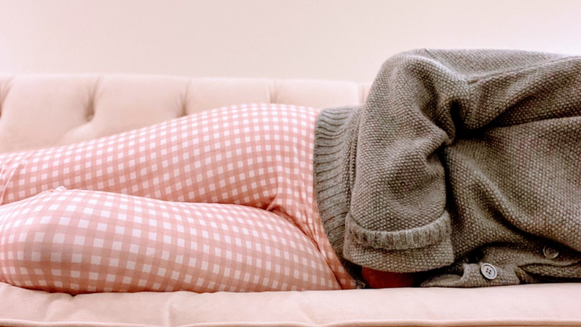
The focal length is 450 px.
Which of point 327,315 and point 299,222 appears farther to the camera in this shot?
point 299,222

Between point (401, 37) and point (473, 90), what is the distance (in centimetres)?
64

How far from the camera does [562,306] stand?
1.71 ft

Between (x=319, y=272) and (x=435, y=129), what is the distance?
0.29 metres

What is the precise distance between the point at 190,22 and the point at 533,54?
0.90m

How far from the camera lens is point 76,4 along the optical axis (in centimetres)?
128

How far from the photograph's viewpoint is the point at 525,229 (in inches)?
25.7

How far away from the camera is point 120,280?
1.86 ft

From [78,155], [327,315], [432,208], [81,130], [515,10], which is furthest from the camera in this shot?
[515,10]

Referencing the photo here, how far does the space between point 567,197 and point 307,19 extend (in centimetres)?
86

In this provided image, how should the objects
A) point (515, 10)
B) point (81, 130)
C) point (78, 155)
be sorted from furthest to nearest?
point (515, 10) > point (81, 130) > point (78, 155)

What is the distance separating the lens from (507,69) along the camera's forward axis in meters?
0.70

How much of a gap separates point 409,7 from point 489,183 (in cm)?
74

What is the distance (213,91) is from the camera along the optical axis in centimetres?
107

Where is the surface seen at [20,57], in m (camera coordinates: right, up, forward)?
(-0.78, 0.30, 1.33)

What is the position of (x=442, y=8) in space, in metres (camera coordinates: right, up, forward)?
(0.43, 0.43, 1.25)

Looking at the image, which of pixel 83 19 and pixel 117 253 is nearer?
pixel 117 253

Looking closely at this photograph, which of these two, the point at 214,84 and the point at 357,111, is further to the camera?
the point at 214,84

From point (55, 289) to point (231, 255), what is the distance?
0.73 feet

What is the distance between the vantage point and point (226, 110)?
0.83 meters

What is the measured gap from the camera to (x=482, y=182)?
0.68 meters

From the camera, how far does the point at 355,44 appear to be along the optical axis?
128 cm

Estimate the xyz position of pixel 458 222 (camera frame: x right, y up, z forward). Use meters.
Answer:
(0.26, -0.09, 0.69)
